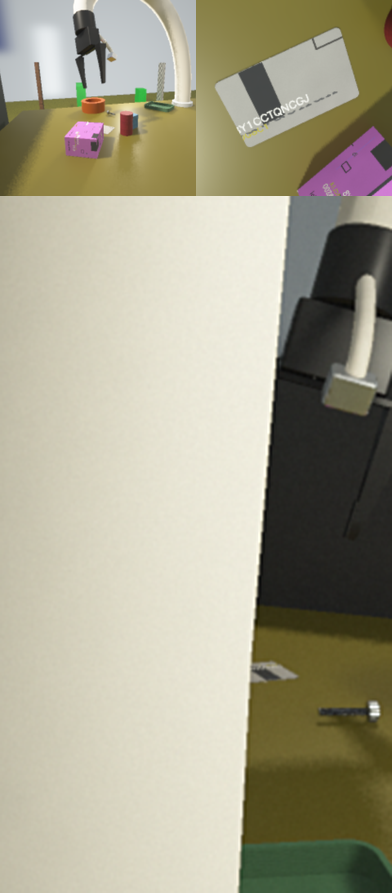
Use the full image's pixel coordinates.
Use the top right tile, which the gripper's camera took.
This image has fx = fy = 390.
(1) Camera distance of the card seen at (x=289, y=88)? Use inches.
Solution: The camera is 10.1 inches from the card seen at (x=289, y=88).
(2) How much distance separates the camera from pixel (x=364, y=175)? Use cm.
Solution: 26.3 centimetres from the camera.
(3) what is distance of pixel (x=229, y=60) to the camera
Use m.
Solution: 0.237 metres or so.
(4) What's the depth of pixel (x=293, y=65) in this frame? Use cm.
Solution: Somewhere near 24.9 centimetres.
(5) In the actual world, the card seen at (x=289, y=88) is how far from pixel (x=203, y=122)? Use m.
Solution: Approximately 0.060 metres.
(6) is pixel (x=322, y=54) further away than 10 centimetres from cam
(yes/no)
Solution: yes
